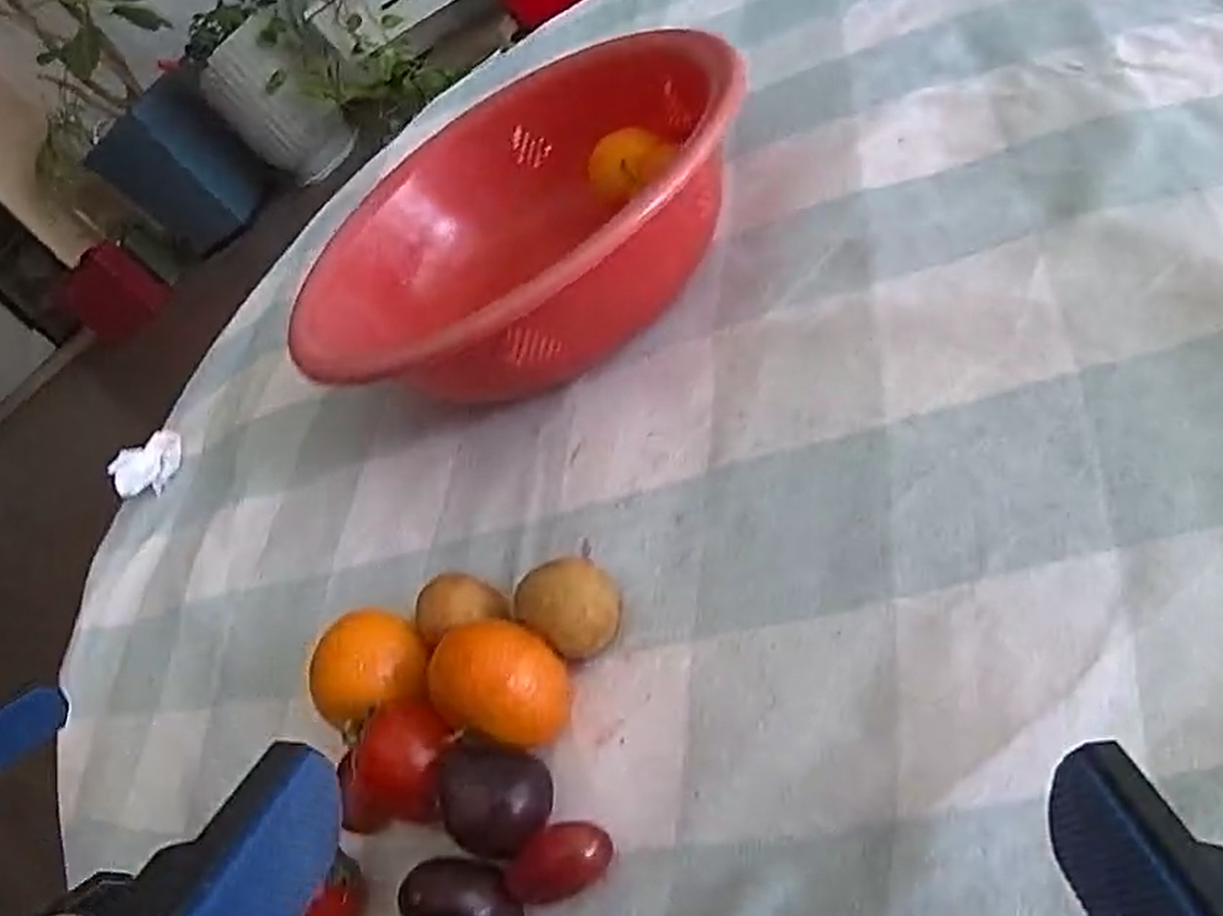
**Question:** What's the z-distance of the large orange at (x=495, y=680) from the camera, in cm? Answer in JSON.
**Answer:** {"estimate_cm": 21.2}

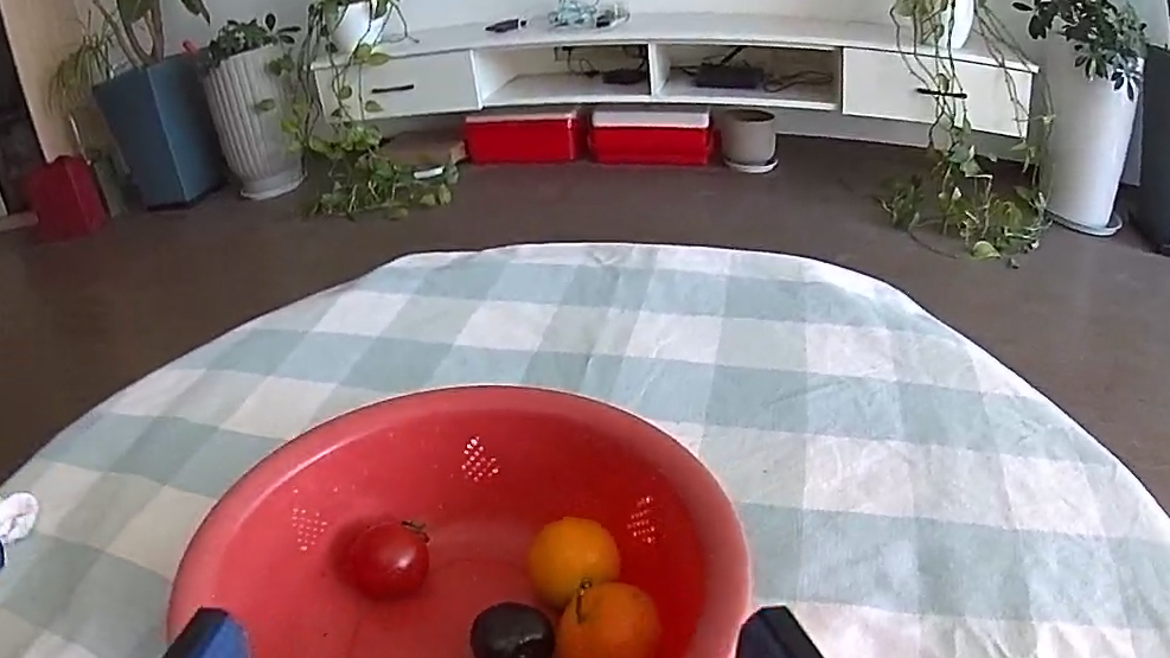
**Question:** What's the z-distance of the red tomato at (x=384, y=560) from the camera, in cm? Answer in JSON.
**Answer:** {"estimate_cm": 28.8}

